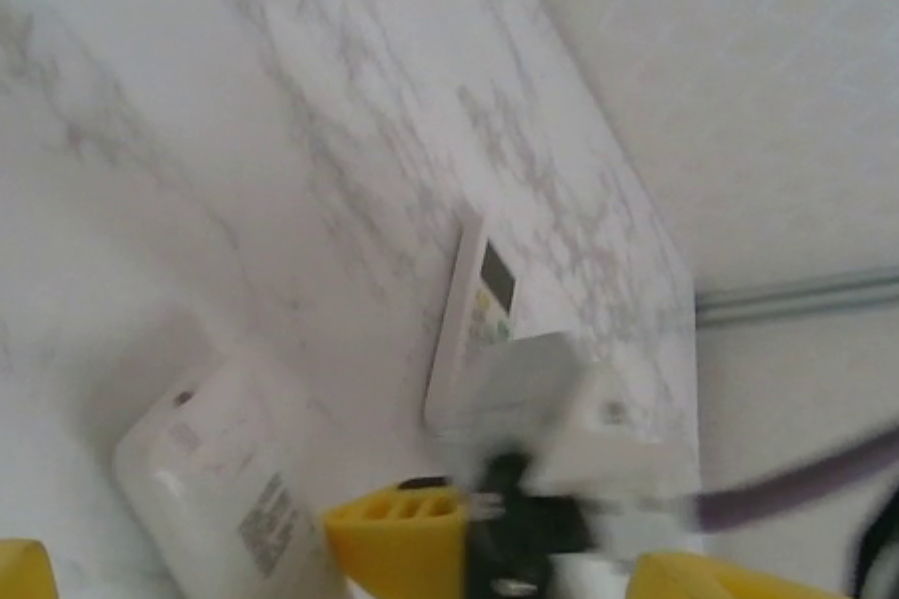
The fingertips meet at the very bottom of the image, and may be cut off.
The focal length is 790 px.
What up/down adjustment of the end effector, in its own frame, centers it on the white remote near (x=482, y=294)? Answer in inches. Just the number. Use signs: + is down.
4.1

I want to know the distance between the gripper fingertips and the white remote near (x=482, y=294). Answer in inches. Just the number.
12.7

